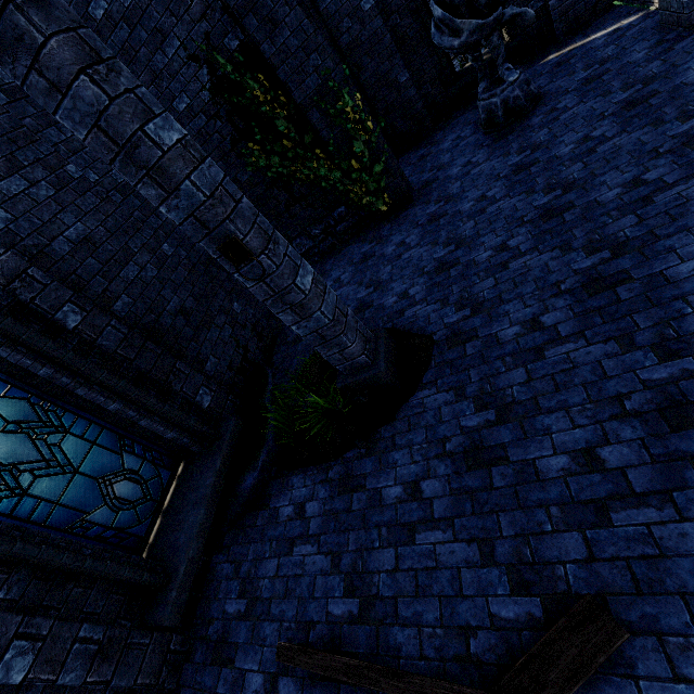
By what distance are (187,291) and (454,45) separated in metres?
6.20

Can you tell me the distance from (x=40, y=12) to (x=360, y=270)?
17.0 ft

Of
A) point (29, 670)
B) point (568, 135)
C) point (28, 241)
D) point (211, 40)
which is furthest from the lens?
point (211, 40)

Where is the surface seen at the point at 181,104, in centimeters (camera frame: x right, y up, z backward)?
(-307, 450, -644)

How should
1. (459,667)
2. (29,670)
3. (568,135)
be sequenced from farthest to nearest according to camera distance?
(568,135), (29,670), (459,667)

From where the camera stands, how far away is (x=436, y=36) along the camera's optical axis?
5.96 m

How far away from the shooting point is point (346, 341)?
12.6ft

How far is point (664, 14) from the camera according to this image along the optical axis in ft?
17.5

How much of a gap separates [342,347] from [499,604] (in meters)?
2.59

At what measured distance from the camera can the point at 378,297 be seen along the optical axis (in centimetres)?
580

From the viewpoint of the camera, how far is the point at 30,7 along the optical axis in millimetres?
2049

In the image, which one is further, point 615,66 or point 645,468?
point 615,66

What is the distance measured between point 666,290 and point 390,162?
16.8 ft

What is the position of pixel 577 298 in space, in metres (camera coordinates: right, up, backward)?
(2.35, 0.49, -3.54)

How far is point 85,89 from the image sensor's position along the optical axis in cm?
226

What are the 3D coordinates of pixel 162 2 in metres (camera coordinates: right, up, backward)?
(-2.90, 5.40, -5.44)

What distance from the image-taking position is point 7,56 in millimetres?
2158

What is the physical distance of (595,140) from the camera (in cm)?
482

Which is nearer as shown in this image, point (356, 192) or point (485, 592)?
point (485, 592)

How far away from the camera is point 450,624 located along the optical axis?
2.58m

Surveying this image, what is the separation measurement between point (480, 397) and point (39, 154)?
632cm

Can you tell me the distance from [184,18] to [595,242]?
695cm

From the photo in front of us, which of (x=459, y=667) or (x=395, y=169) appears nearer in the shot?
(x=459, y=667)
